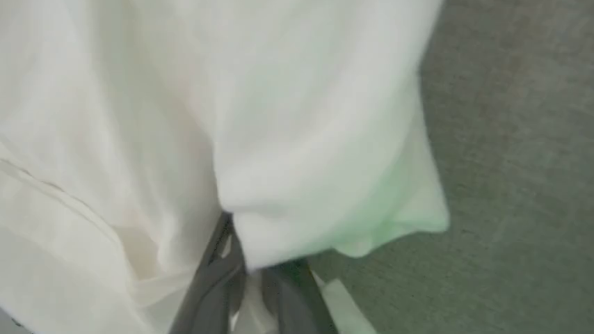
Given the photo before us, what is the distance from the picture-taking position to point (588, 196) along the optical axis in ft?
0.275

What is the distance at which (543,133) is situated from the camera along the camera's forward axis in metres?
0.081

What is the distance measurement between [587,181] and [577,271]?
0.022 m

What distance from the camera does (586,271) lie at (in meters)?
0.088

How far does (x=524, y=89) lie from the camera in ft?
0.257

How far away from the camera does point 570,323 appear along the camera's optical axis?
0.301 ft

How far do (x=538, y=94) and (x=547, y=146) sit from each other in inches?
0.46

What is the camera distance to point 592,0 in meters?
0.076

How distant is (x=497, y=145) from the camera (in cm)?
7.9

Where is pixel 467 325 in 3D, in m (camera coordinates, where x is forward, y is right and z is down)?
(0.100, 0.047, 0.044)

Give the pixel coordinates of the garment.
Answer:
[89,58]

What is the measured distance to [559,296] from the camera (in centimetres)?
9.1

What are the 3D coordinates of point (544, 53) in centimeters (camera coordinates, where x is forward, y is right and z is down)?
(7.9, 5.3, -2.4)
